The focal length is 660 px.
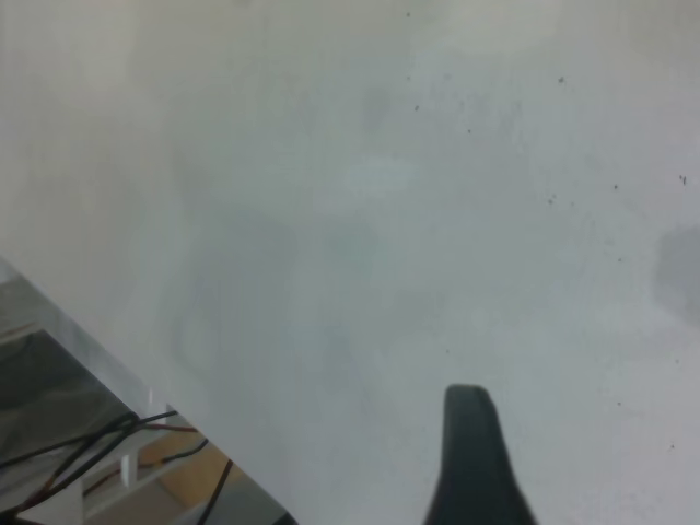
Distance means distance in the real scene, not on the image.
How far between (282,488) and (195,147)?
0.576 ft

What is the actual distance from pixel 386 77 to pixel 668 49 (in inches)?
3.55

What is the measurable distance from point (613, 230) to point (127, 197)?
0.256m

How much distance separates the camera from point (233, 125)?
0.288 meters

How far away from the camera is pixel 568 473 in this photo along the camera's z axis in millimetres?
227

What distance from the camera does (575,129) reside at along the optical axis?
0.193 meters

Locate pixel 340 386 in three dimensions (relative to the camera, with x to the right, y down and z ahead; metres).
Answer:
(-0.001, 0.052, 0.290)

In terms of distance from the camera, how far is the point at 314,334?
0.292m

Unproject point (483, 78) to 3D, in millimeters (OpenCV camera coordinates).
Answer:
(43, -59, 207)

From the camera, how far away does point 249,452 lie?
35.2 centimetres

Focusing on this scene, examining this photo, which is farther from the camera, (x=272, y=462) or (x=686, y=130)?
(x=272, y=462)

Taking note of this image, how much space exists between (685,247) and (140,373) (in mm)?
319

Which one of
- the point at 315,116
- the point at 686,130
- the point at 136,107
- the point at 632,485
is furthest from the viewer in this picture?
the point at 136,107

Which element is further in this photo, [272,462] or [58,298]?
[58,298]

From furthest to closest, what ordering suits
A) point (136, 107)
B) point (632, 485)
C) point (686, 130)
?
point (136, 107) → point (632, 485) → point (686, 130)

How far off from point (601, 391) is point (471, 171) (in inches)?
3.18

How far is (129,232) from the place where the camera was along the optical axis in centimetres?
36.8

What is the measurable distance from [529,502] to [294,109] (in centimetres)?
17.1

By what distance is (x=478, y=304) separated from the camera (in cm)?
23.1

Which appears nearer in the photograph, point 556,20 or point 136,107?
point 556,20

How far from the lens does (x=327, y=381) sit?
0.295 metres

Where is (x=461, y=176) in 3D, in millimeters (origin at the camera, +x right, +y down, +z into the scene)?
(39, -31, 222)

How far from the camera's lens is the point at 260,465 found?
34.8 centimetres
